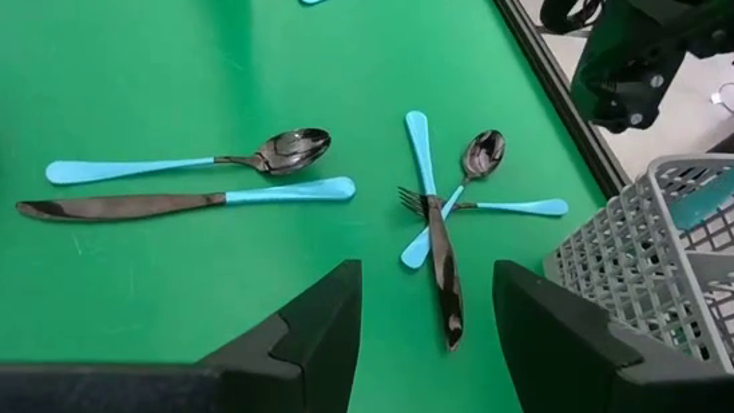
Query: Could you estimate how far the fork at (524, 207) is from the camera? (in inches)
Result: Maybe 15.5 in.
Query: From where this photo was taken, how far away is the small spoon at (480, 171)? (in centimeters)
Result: About 39.7 cm from the camera.
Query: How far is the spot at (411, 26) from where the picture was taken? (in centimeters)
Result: Close to 50.6 cm.
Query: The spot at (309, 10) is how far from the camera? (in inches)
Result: Roughly 18.9 in.
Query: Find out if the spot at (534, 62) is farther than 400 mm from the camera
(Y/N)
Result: Y
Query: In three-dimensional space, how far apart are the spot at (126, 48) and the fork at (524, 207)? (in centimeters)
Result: Just about 38.7 cm.
